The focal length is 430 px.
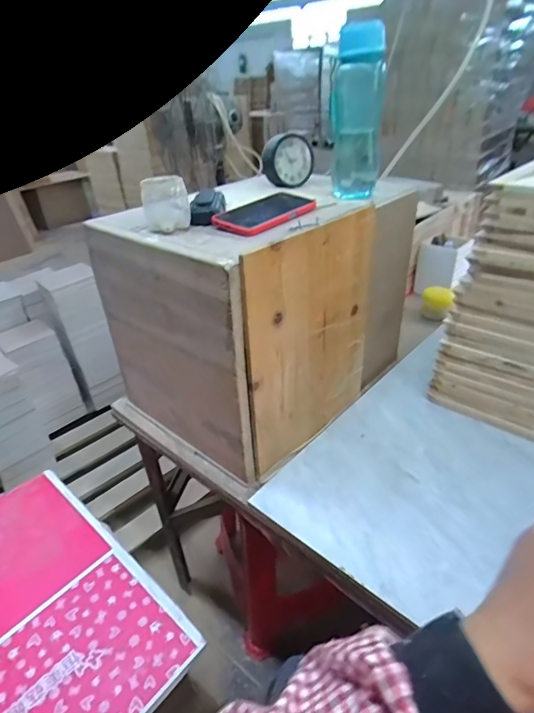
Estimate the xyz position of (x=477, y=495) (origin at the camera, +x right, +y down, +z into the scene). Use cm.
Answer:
(30.7, 20.3, 62.8)

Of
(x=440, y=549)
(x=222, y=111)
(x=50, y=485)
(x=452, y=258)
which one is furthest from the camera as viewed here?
(x=222, y=111)

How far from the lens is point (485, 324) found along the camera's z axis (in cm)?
70.1

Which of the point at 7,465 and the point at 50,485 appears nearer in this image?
the point at 50,485

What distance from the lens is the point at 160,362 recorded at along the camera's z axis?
0.707 meters

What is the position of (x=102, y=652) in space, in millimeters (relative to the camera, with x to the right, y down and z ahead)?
(-280, 502, 731)

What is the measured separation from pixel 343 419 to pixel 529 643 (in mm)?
586

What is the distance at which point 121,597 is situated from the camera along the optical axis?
80.8 centimetres

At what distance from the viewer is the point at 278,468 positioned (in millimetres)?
703

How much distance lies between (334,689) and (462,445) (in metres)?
0.541

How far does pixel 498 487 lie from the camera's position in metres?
0.639

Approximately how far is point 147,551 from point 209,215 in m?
1.062

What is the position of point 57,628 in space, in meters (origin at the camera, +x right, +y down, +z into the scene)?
(-0.374, 0.485, 0.769)

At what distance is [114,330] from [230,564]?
76.4 cm

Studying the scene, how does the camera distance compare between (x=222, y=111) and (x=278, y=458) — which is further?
(x=222, y=111)

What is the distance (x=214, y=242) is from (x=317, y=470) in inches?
15.06

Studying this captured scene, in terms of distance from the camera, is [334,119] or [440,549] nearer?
[440,549]

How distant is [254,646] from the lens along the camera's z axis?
1105mm

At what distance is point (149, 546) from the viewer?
1.290 m

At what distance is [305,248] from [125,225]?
29.0 centimetres

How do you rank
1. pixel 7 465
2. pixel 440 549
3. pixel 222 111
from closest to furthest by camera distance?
1. pixel 440 549
2. pixel 7 465
3. pixel 222 111

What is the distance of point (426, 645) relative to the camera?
0.240m

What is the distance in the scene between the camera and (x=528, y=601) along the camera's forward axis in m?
0.221
